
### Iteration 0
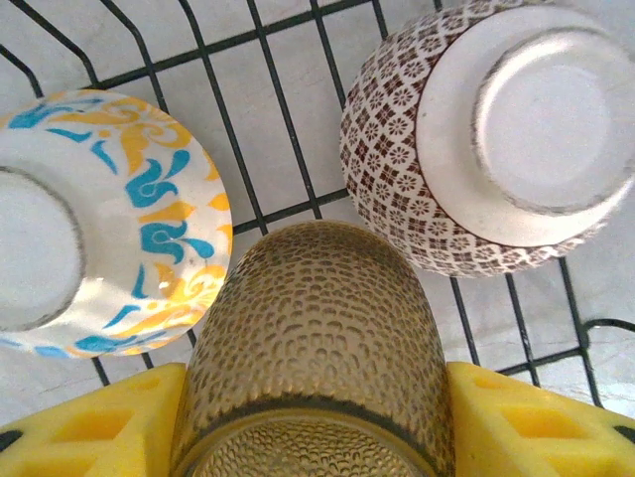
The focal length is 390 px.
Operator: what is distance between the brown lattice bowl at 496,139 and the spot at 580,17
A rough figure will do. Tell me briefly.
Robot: Roughly 5 centimeters in a straight line.
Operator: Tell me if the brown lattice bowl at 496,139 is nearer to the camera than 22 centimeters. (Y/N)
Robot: Y.
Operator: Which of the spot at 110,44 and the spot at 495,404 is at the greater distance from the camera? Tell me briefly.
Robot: The spot at 110,44, by depth.

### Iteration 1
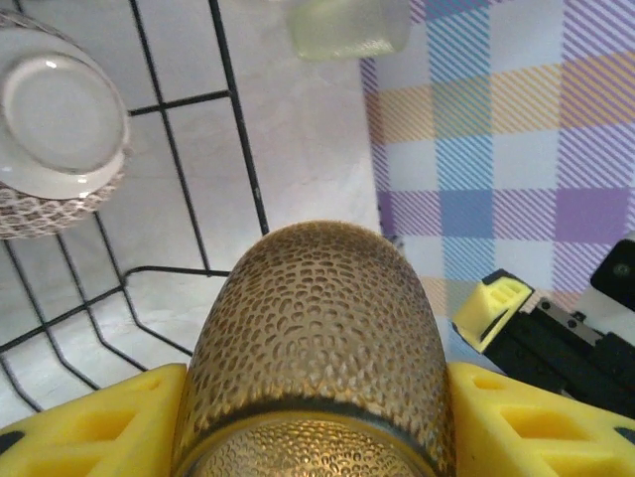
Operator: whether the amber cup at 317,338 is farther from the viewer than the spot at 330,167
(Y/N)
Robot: N.
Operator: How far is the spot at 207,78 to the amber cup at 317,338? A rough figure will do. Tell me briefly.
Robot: roughly 33 centimeters
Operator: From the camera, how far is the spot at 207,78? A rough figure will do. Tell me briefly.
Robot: Approximately 34 centimeters.
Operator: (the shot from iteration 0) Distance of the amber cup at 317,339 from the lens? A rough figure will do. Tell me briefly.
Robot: Maybe 7 centimeters.
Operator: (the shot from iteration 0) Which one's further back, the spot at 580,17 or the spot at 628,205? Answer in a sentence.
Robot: The more distant is the spot at 628,205.
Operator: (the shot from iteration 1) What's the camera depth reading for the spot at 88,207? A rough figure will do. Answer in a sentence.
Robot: That's 20 centimeters.
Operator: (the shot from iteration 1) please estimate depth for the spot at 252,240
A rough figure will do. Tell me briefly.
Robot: Close to 40 centimeters.
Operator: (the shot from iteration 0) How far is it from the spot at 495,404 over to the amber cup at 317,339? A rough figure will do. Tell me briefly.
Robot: Roughly 3 centimeters in a straight line.
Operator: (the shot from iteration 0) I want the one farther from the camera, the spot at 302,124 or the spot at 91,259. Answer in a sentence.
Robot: My answer is the spot at 302,124.
